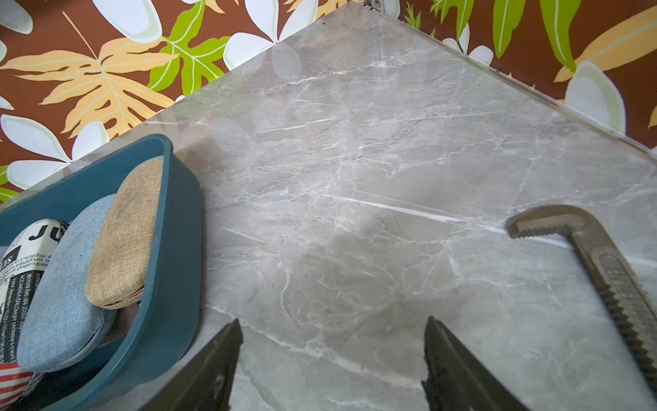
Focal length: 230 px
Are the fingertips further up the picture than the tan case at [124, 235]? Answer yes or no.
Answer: No.
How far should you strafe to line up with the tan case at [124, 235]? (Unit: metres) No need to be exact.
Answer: 0.17 metres to the left or so.
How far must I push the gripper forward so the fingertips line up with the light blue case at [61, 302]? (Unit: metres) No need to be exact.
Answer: About 0.07 metres, forward only.
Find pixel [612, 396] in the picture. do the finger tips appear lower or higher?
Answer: In the picture, the finger tips appear higher than pixel [612, 396].
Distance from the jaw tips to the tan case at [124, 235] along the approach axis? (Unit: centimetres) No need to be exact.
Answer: Something like 10 centimetres.
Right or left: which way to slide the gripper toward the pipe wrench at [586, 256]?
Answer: Looks like right.
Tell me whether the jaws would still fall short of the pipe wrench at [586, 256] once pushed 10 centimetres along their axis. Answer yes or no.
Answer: no
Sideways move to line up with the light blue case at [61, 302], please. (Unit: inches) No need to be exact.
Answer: About 8 inches to the left.
